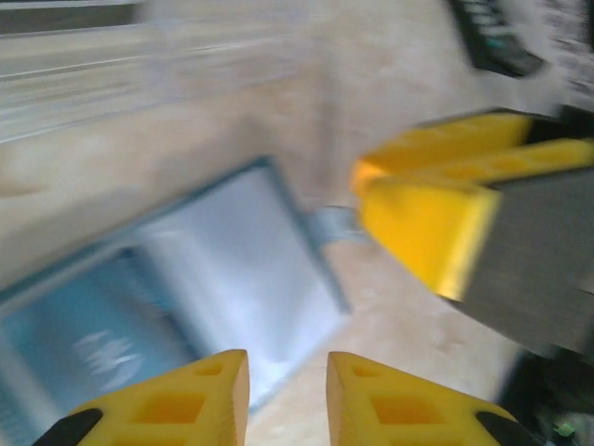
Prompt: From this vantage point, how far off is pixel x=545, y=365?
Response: Around 36.8 centimeters.

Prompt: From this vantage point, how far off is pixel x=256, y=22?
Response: Around 23.7 centimeters.

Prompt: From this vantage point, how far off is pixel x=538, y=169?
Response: Around 10.3 centimeters.

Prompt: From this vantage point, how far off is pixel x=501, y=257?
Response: Around 10.3 centimeters.

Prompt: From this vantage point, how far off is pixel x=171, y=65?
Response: Around 19.3 centimeters.

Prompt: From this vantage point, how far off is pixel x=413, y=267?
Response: Around 11.5 centimeters.

